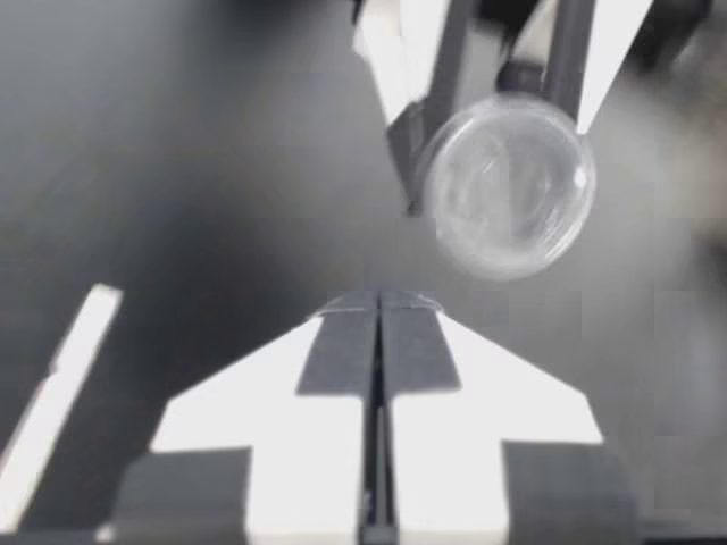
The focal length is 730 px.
Depth to the strip seen at (x=57, y=392), please. Reply in plain English.
The camera is separated from the strip seen at (x=57, y=392) by 217 millimeters.
Now find how far pixel (x=394, y=231) is from the strip seen at (x=57, y=392). Reply in plain English.
Measured in 3D, the distance from the strip seen at (x=57, y=392) to pixel (x=394, y=231) is 167 millimeters.
what is distance of pixel (x=394, y=231) to the camera
Reply in plain English.
The depth of pixel (x=394, y=231) is 336 millimeters.
What depth does the camera see pixel (x=641, y=382) at? Reply in plain English.
Pixel (x=641, y=382) sits 368 millimeters from the camera.
Measure the straight-line distance from pixel (x=641, y=382) to pixel (x=257, y=98). Reply in plain English.
The actual distance between pixel (x=641, y=382) and pixel (x=257, y=98) is close to 236 millimeters.
Next: pixel (x=58, y=139) or pixel (x=604, y=134), which is closer to the camera? Reply in plain English.
Between pixel (x=58, y=139) and pixel (x=604, y=134), the one closer to the camera is pixel (x=58, y=139).
Could you work out the distance between pixel (x=64, y=134) and pixel (x=604, y=134)? Reply in plain English.
The real-world distance between pixel (x=64, y=134) and pixel (x=604, y=134) is approximately 353 millimeters.
